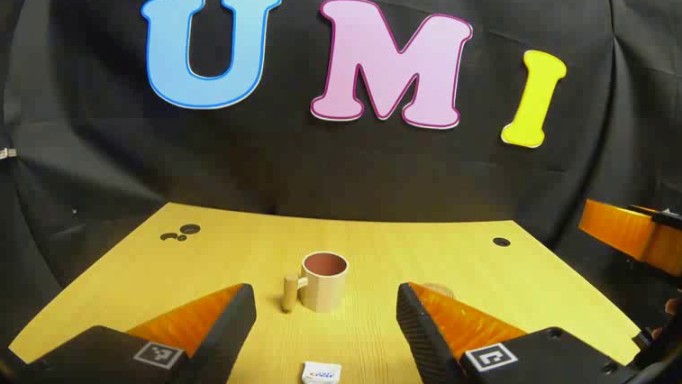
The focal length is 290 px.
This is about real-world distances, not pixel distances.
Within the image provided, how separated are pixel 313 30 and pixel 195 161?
0.457m

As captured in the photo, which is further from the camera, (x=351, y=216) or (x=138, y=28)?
(x=351, y=216)

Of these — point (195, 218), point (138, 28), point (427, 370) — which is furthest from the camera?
point (195, 218)

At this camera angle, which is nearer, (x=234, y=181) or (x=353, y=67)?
(x=353, y=67)

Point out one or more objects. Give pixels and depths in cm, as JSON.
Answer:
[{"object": "cup", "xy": [323, 280], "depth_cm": 43.2}, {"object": "bench", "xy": [538, 289], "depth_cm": 51.0}]

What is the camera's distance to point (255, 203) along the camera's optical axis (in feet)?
2.443

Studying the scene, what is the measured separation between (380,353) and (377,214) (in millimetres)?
443

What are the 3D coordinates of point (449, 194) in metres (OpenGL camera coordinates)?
(0.293, -0.012, -0.745)

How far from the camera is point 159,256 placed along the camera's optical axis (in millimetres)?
523

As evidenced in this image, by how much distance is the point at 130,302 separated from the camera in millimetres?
378

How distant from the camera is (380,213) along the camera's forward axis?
0.763m

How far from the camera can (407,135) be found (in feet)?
2.108

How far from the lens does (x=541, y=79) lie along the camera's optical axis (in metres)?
0.569

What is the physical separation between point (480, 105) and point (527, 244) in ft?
1.533

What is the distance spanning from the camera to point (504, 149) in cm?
67.6

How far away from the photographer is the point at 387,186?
0.717 meters

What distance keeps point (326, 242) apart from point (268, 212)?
198mm

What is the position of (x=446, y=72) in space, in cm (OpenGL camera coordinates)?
(24.0, 29.5, -56.1)
